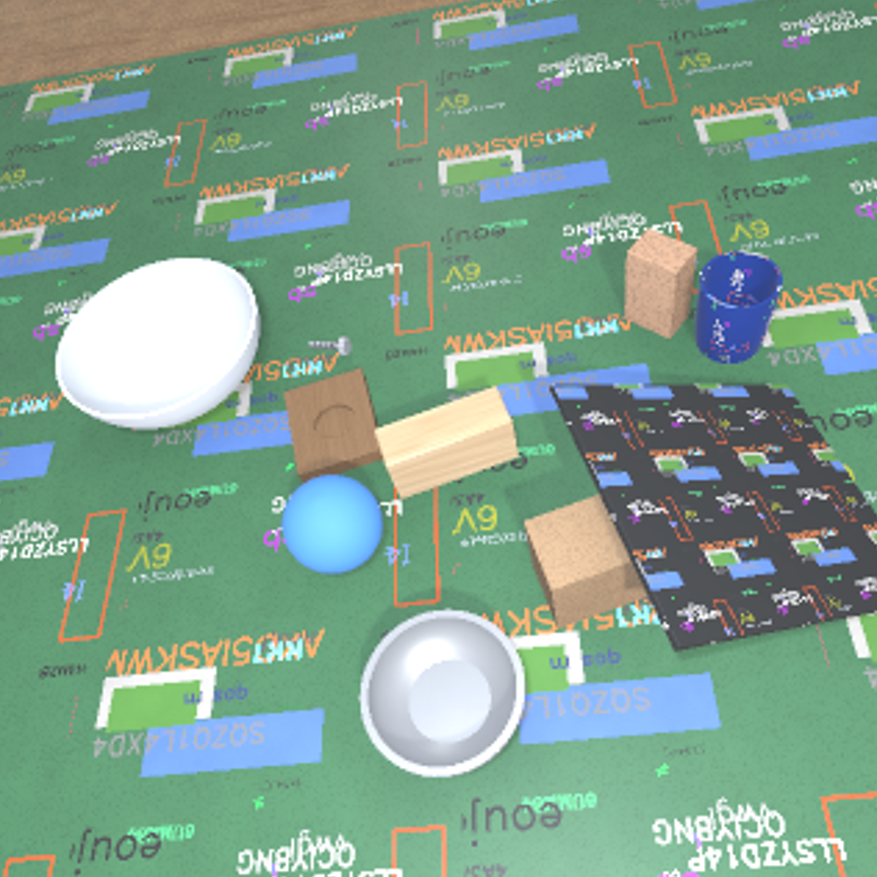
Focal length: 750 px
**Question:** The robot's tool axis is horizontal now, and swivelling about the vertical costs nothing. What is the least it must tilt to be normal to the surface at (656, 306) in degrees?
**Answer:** Roughly 0 degrees

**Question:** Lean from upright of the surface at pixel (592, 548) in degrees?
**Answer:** Roughly 90 degrees

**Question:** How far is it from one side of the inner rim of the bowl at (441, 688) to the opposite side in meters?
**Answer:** Roughly 0.087 meters

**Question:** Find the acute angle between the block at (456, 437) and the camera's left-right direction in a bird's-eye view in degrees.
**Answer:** Roughly 17 degrees

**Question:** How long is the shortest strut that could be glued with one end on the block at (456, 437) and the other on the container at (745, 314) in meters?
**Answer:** Roughly 0.152 meters

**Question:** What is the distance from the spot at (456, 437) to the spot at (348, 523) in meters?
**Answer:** Roughly 0.092 meters

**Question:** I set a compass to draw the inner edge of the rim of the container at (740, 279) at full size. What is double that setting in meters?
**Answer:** Roughly 0.049 meters

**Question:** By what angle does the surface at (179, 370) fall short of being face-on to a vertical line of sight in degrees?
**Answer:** Roughly 0 degrees

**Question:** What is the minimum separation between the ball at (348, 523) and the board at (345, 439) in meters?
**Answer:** Roughly 0.032 meters

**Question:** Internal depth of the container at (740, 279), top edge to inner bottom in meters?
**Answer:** Roughly 0.058 meters

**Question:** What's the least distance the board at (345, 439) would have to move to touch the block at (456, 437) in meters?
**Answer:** Roughly 0.007 meters

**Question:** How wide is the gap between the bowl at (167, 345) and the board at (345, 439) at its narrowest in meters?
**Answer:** Roughly 0.031 meters

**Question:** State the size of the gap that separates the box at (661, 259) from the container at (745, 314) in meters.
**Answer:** Roughly 0.009 meters

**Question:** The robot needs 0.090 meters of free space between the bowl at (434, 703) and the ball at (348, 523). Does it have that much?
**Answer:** Nope

